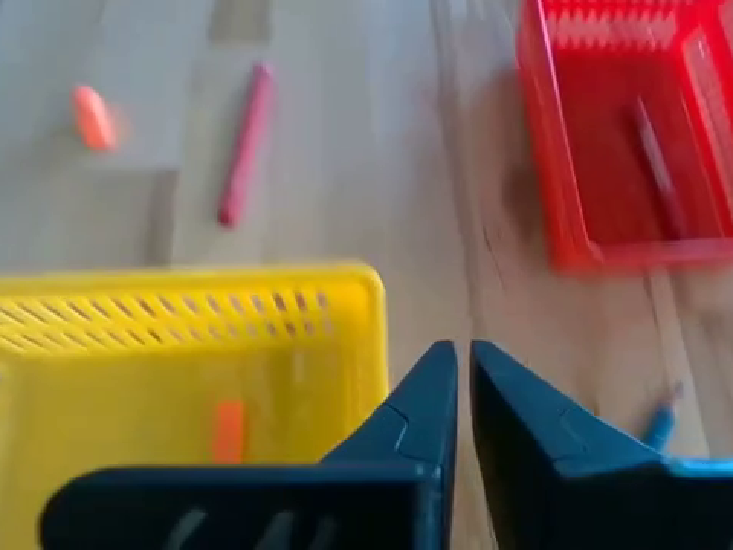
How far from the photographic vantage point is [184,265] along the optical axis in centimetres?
21.5

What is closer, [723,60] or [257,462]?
[257,462]

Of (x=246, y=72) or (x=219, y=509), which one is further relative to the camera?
(x=246, y=72)

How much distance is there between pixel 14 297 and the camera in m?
0.156

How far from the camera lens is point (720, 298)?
206mm

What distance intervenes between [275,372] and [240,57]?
15.6 cm

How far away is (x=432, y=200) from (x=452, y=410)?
161 millimetres

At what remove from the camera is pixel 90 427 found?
0.194 metres

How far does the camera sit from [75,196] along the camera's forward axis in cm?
22.7

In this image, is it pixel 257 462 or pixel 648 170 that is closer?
pixel 257 462

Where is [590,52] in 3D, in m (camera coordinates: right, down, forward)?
(0.117, -0.116, 0.245)

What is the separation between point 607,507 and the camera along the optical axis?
42mm

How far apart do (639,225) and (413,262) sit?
0.107 metres

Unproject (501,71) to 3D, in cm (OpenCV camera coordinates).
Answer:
(7.0, -10.5, 24.7)

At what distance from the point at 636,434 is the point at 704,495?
7.26 inches

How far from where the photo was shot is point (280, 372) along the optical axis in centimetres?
19.8

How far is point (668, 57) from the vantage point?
243 millimetres

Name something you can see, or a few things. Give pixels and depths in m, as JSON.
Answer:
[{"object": "small orange-red eraser", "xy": [229, 428], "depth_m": 0.186}]
